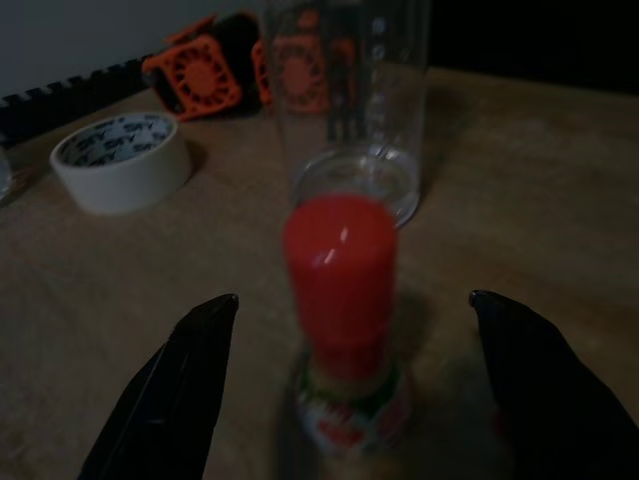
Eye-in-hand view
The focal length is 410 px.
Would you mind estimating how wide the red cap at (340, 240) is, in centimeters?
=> 2.2 centimeters
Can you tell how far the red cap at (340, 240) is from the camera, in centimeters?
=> 7.9 centimeters
